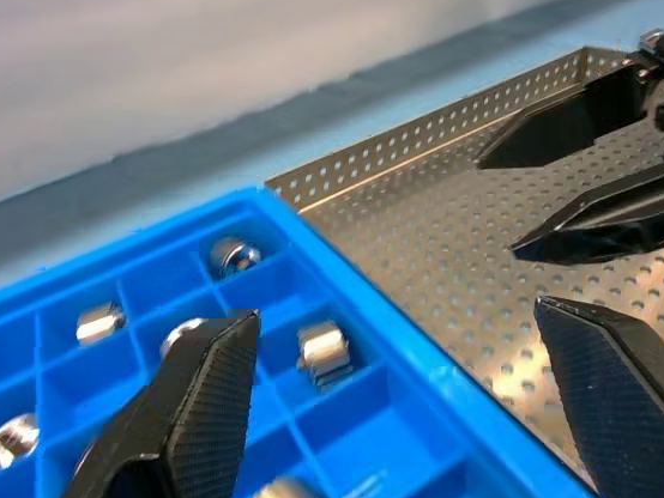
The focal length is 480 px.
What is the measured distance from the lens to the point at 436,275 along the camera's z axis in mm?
329

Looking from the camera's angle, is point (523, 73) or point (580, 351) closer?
point (580, 351)

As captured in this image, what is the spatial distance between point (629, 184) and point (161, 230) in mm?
283

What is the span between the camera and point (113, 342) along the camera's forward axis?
0.28 m

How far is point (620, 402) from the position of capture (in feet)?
0.23

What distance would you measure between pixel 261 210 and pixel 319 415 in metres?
0.18

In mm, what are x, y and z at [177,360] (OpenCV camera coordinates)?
(-25, 18, 78)

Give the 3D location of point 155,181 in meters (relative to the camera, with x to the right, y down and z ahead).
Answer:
(-0.208, -0.080, 0.564)

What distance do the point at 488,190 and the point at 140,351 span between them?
0.971ft

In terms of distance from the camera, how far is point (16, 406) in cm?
27.7

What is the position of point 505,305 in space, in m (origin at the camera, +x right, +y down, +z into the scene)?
(0.111, 0.037, 0.297)

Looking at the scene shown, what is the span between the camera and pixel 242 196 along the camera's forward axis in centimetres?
36.6

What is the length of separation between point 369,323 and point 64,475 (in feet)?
0.54

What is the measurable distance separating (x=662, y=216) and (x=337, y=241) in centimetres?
26.3

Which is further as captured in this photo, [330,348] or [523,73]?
[523,73]

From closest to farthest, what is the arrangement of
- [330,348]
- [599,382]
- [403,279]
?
[599,382] → [330,348] → [403,279]

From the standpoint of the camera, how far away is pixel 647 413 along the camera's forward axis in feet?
0.21

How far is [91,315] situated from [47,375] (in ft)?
0.16

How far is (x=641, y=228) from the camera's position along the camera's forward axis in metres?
0.14

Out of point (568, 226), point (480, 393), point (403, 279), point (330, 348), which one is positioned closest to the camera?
point (568, 226)

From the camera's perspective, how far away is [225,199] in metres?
0.36

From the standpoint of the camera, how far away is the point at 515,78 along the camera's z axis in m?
0.53

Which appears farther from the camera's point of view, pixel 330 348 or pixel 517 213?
pixel 517 213
